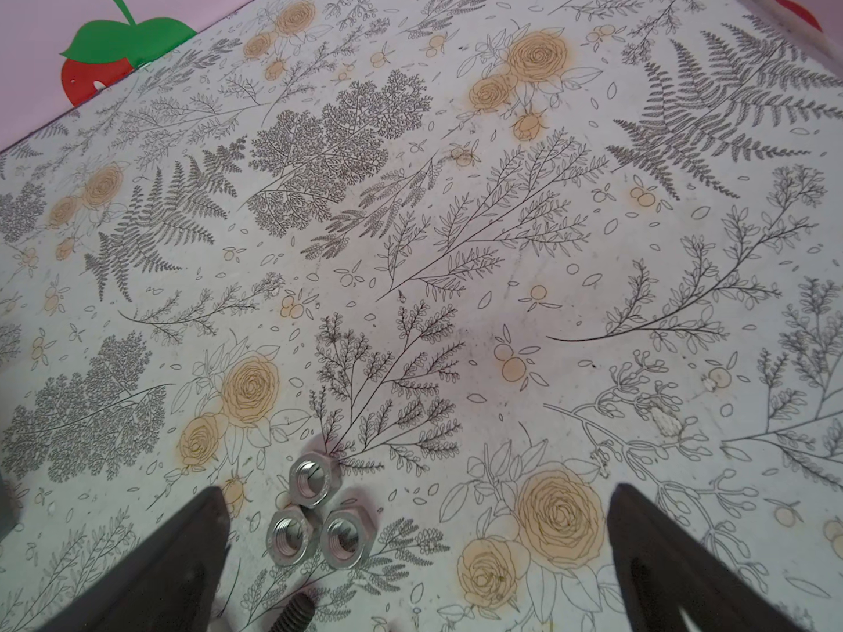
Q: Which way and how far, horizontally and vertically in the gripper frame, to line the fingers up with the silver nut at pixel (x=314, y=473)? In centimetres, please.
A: 5.7 to the left / 9.0 down
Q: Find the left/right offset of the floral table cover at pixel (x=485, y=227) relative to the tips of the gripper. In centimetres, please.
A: 3.9 to the right
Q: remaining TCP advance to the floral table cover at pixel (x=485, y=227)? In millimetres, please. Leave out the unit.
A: 169
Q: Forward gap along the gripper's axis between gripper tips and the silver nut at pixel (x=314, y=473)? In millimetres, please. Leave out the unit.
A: 85
